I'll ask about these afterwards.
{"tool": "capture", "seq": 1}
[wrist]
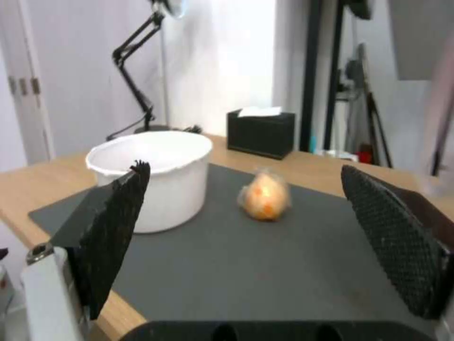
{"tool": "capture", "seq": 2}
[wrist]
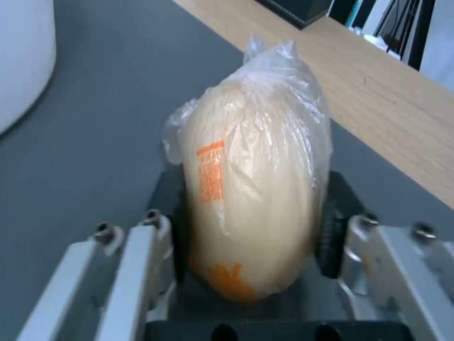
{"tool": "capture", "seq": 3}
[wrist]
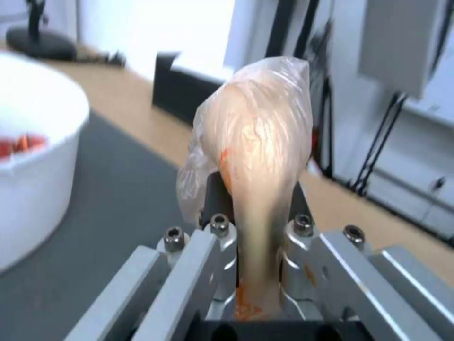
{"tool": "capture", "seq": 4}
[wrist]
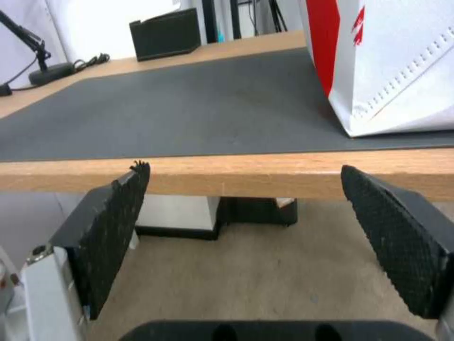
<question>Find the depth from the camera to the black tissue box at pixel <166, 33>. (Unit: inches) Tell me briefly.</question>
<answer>28.9 in, roughly.</answer>
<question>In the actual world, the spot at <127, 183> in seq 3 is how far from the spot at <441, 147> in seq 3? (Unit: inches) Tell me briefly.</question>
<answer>I'd say 115.3 in.</answer>
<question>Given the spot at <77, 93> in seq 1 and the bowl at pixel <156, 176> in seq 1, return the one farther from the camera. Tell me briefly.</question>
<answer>It's the spot at <77, 93> in seq 1.</answer>
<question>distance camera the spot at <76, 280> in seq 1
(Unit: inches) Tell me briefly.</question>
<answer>It's roughly 2.9 in from the lens.</answer>
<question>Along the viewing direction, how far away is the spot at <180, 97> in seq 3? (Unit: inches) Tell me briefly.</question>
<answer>It's about 20.0 in away.</answer>
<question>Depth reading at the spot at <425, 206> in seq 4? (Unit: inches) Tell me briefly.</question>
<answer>Its depth is about 3.4 in.</answer>
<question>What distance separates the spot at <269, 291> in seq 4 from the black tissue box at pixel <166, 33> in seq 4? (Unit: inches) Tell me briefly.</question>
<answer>Close to 35.5 in.</answer>
